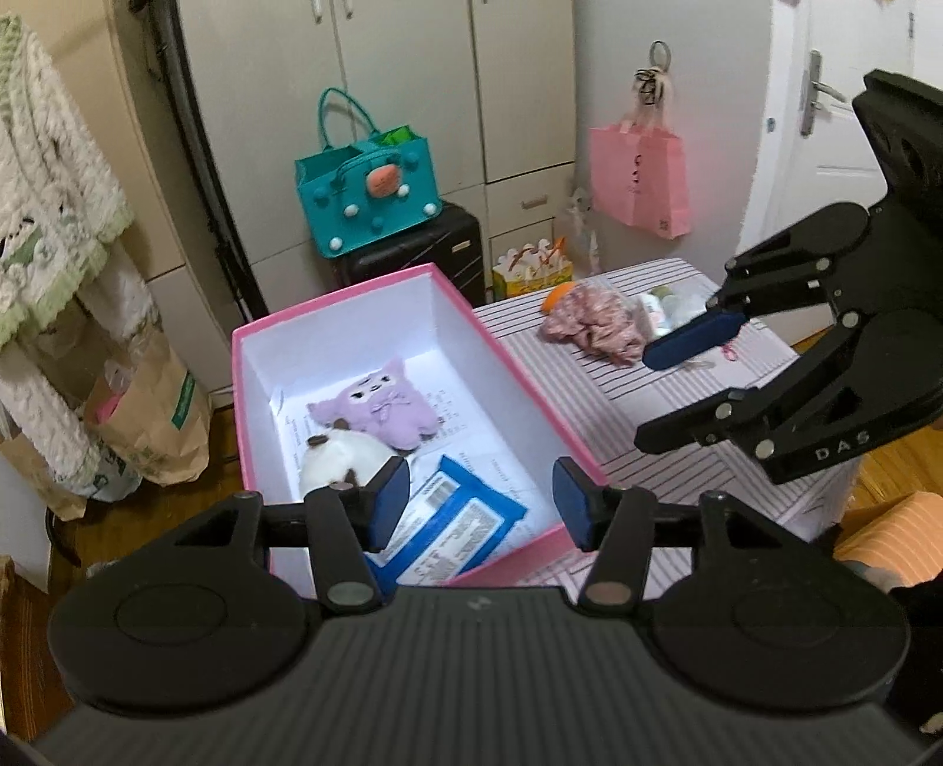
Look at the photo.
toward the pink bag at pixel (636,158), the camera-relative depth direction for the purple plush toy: farther
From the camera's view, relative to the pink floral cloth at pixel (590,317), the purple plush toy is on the left.
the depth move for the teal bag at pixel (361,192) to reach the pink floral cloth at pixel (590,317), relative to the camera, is closer
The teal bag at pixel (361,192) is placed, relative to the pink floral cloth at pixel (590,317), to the left in this shot.
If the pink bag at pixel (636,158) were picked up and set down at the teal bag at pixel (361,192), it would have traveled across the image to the left.
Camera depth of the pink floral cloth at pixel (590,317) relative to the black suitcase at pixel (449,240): closer.
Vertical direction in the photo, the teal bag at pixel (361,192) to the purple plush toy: down.
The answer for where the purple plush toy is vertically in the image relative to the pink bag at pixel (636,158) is down.
